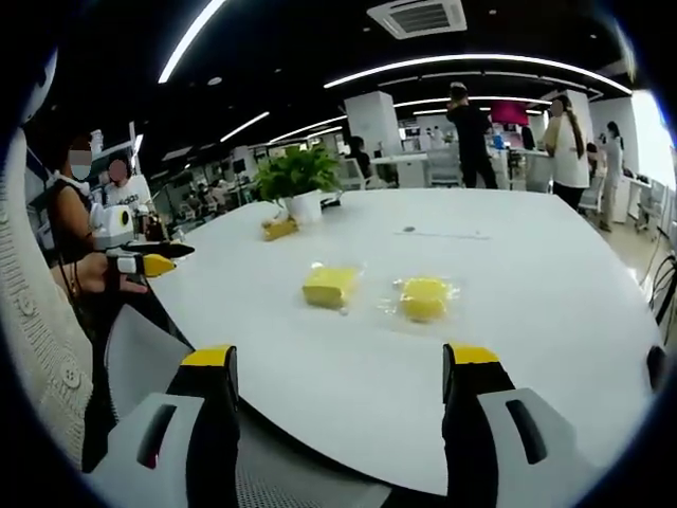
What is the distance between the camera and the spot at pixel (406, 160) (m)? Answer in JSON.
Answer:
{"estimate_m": 2.931}
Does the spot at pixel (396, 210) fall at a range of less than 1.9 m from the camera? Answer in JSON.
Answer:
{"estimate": true}
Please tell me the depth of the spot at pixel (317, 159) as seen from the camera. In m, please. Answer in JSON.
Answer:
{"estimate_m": 0.831}
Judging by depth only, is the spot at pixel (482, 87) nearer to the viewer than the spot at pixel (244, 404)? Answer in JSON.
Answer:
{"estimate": false}
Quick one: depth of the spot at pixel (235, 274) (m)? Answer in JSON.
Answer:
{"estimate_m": 0.619}
